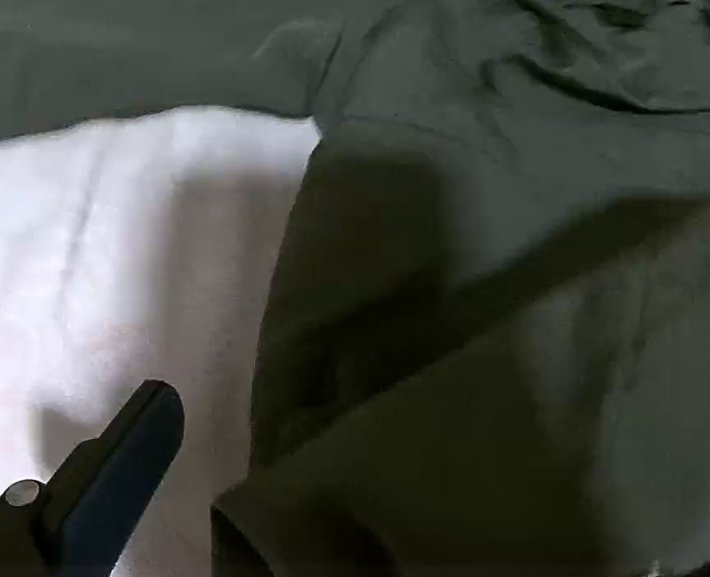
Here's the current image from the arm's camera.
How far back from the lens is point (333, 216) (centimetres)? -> 13.3 cm from the camera.
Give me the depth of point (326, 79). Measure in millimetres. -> Roughly 152 mm from the viewpoint.
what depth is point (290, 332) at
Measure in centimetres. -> 12.4 cm.
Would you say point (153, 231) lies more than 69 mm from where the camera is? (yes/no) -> Yes.
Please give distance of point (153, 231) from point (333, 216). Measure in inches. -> Straight line: 2.2 in.
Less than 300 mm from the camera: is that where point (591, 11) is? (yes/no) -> Yes.
